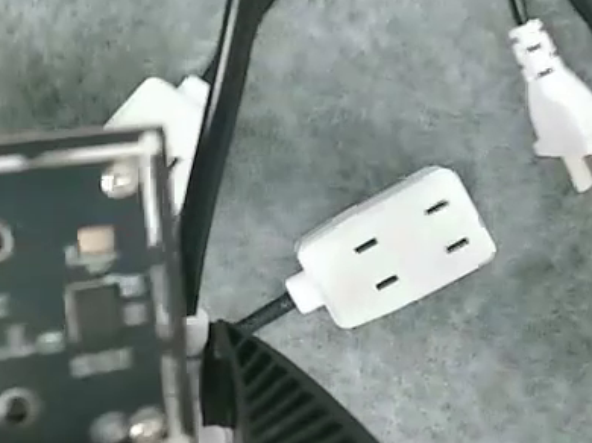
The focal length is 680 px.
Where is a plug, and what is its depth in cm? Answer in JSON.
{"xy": [577, 132], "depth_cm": 18.7}
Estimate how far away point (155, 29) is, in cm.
20.2
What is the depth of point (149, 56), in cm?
20.3
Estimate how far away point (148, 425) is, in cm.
9.4
